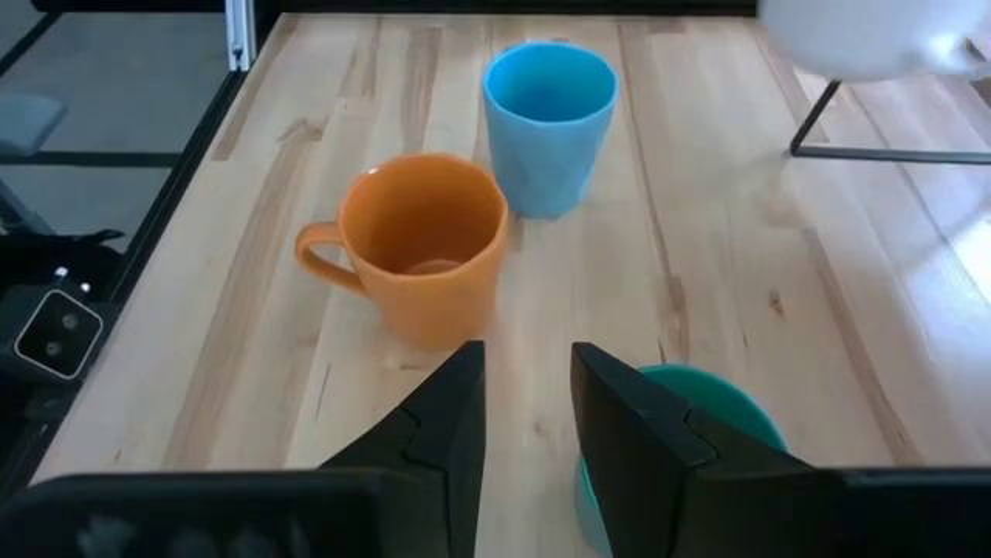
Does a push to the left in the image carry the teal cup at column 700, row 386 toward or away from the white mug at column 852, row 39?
Away from
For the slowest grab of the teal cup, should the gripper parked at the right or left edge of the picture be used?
Left
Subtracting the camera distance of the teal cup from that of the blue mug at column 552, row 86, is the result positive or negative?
Positive
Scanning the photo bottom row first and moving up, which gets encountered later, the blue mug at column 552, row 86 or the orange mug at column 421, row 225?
The blue mug
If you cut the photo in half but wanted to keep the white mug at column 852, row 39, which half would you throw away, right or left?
Left
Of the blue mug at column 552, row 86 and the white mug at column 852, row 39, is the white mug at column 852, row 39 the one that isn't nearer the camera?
No
